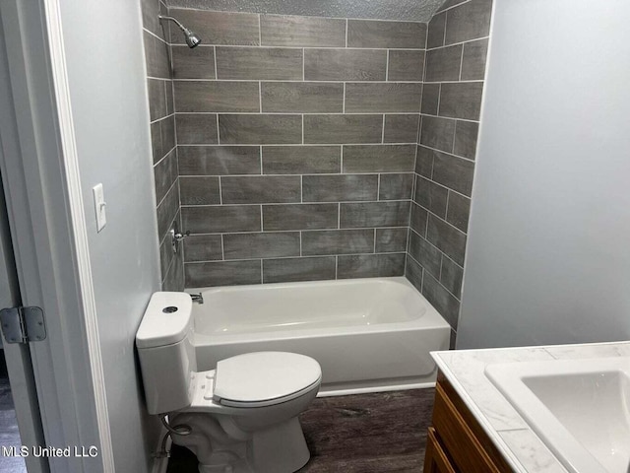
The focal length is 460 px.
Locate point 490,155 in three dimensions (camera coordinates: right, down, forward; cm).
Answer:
(83, -38, 216)

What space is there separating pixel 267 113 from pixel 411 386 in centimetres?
182

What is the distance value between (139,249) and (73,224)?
0.73 meters

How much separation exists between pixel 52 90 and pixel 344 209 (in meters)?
2.26

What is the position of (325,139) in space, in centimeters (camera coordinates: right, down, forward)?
(7, -61, 290)

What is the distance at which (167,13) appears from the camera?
254 centimetres

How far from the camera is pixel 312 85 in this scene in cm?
279

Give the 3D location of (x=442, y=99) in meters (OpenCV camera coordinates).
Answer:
(0.73, -0.79, 2.63)

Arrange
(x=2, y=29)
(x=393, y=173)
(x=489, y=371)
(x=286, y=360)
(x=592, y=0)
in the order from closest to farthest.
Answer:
(x=2, y=29) → (x=489, y=371) → (x=592, y=0) → (x=286, y=360) → (x=393, y=173)

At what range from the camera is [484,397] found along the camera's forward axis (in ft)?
3.89

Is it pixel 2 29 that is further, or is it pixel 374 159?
pixel 374 159

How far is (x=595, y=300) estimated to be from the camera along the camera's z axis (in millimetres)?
1555

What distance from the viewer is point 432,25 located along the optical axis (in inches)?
108

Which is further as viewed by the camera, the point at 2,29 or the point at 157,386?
the point at 157,386

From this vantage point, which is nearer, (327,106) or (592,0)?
(592,0)

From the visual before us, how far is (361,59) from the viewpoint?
9.20 feet

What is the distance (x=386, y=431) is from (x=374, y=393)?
308 mm

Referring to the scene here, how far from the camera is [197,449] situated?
1951 mm

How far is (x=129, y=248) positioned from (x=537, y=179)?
1.57 m

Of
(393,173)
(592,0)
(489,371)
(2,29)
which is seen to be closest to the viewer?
(2,29)

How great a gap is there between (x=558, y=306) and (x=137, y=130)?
1735mm

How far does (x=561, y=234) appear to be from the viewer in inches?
66.9

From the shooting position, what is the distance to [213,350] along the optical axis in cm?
238
